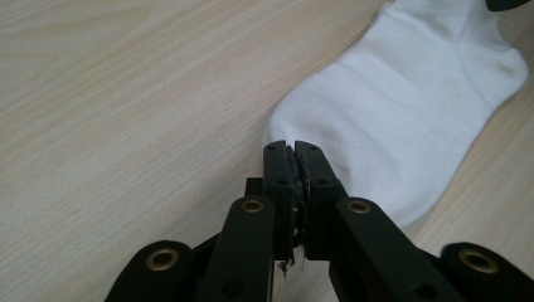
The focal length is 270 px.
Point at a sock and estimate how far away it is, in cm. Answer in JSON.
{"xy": [393, 108], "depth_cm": 14.2}
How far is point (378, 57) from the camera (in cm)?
15.8
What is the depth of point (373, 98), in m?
0.141
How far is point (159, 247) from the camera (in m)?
0.060
